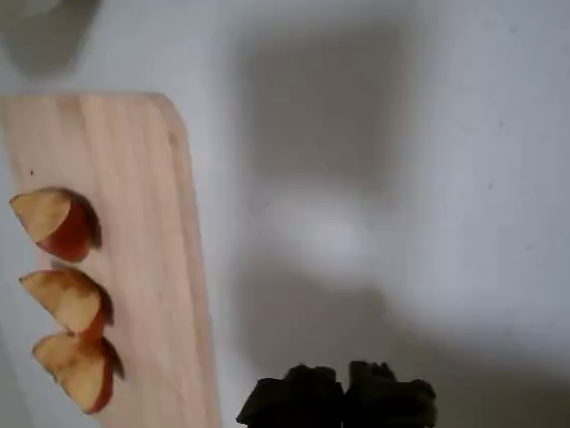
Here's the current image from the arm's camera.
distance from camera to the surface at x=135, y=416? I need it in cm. Somewhere near 18.4 cm.
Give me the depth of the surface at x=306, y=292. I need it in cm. Looks like 9.8 cm.
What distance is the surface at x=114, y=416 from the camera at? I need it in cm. It's roughly 20.0 cm from the lens.
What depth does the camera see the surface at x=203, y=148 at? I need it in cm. Approximately 10.2 cm.
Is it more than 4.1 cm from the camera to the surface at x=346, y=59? Yes.
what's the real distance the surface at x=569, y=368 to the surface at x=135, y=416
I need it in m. I'd say 0.192 m.
